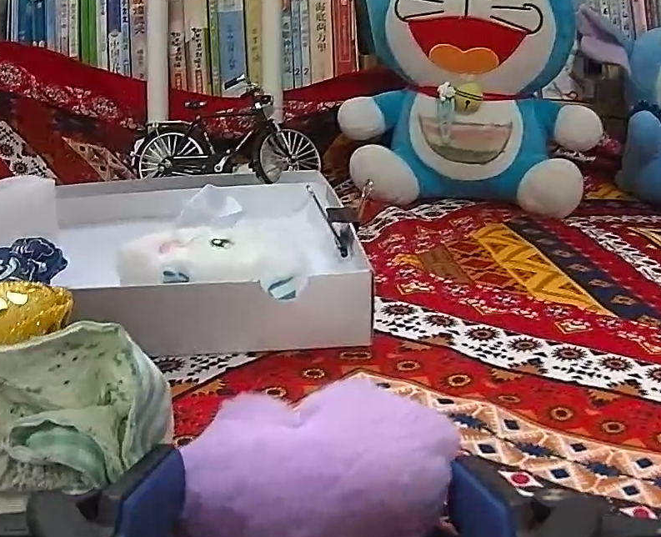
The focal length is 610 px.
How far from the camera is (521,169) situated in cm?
49.7

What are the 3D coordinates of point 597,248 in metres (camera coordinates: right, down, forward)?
(0.188, -0.017, 0.410)

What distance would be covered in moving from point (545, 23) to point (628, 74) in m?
0.14

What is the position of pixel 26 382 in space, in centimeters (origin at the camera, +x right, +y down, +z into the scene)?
(-6.8, 2.5, 12.6)

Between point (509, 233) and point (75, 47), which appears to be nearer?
point (509, 233)

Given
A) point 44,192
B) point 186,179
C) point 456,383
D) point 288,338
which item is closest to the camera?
point 456,383

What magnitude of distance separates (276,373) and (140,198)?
245 mm

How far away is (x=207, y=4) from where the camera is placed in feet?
1.92

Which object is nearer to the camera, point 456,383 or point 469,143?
point 456,383

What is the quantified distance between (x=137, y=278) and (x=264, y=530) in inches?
6.98

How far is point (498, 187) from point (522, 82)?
91 millimetres

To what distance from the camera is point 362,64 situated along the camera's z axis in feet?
1.94

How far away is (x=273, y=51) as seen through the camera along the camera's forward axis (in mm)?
568

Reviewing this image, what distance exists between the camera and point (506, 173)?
50.2 cm

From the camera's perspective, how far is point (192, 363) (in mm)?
255

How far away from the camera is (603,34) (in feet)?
1.81

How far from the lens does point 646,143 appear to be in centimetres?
49.0
